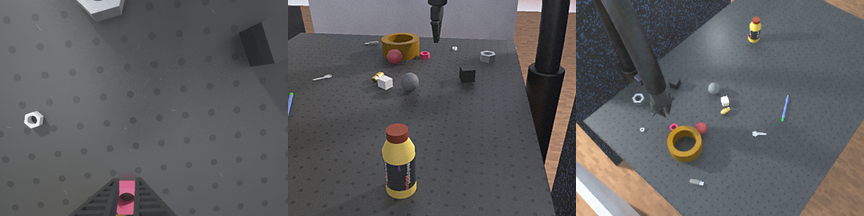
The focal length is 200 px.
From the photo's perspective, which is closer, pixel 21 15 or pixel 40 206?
pixel 21 15

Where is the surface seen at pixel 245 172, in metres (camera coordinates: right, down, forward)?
(0.099, 0.064, 0.192)

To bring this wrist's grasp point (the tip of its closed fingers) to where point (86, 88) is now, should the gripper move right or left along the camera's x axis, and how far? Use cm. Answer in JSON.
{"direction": "left", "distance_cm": 4.0}

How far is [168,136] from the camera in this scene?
18.5 cm

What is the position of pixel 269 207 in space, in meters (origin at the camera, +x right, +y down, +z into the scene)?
(0.126, 0.100, 0.198)

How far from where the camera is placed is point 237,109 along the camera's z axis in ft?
0.601

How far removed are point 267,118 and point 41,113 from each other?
8.29 inches

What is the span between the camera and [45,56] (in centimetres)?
17.2

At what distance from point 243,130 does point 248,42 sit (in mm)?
79

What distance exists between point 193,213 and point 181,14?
0.189 metres

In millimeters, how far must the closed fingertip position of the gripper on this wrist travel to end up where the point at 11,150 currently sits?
122

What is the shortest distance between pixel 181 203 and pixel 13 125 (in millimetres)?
176

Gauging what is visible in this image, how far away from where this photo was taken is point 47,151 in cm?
18.3

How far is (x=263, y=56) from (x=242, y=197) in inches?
5.34

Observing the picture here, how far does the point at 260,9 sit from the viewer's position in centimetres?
17.2

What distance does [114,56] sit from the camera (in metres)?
0.174

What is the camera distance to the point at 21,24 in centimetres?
16.8

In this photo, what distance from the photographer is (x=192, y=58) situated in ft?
0.577

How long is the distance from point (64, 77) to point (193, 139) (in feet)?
0.432

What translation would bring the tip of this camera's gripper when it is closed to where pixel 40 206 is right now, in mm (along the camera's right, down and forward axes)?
(-89, 41, 54)

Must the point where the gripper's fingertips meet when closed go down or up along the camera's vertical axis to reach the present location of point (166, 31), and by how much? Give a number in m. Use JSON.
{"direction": "up", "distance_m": 0.121}

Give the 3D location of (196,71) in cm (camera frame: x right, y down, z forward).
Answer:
(4.7, -3.3, 17.8)

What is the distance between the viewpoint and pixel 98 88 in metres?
0.177
